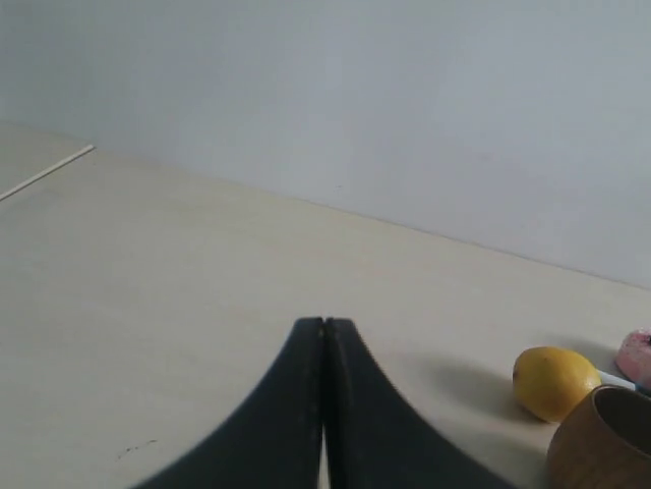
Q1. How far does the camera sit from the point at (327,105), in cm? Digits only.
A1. 64

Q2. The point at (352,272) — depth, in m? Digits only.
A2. 0.56

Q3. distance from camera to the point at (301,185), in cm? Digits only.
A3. 69

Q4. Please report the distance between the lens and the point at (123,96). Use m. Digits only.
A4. 0.67

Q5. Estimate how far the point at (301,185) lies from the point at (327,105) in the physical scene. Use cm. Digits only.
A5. 12

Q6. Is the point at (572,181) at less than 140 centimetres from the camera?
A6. Yes

